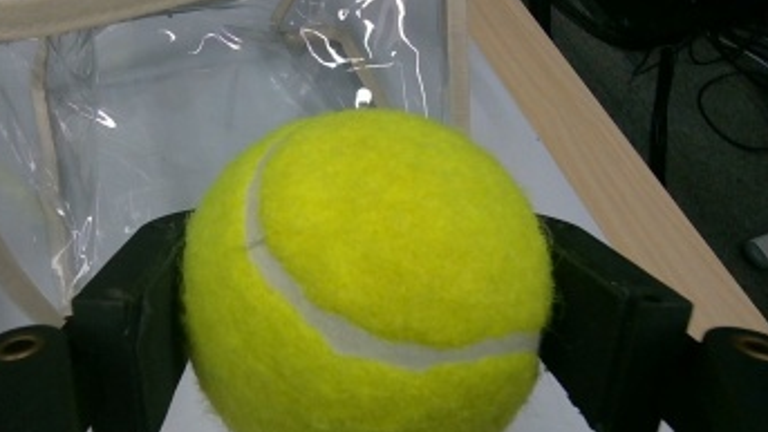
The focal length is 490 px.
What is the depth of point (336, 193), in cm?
7.3
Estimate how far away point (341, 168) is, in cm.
7.6
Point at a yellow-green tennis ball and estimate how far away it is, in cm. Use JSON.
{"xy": [370, 285], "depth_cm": 6.5}
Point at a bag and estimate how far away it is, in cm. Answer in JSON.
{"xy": [77, 88], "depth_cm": 35.6}
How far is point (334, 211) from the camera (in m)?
0.070
